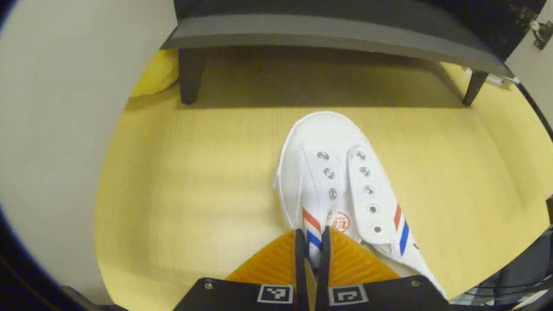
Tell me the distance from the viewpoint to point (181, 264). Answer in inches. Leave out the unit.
6.9
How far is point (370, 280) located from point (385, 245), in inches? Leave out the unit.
2.3
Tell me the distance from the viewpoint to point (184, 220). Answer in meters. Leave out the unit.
0.194
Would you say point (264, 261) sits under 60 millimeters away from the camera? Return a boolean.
false
